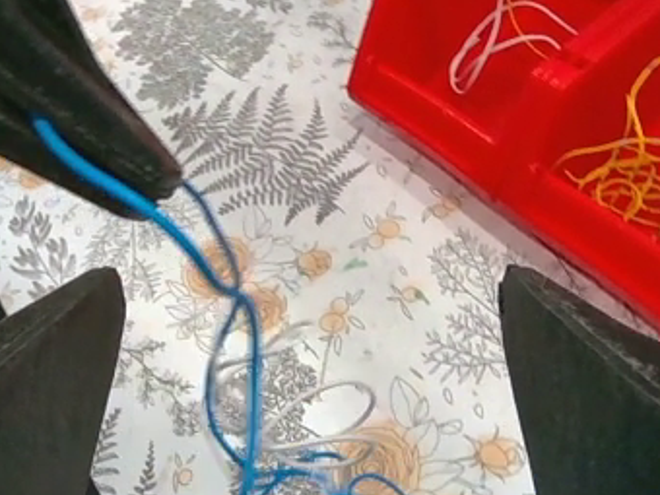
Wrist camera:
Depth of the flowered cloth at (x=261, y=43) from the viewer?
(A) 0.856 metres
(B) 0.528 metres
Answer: B
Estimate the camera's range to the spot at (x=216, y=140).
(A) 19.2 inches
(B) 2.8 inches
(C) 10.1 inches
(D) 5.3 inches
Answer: A
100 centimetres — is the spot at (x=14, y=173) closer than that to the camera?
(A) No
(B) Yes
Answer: B
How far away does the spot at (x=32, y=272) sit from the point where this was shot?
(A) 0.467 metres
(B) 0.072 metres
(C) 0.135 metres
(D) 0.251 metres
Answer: A
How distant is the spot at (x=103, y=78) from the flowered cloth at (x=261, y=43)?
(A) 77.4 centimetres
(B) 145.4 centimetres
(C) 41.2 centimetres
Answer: C
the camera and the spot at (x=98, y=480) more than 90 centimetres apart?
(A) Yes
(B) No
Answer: B
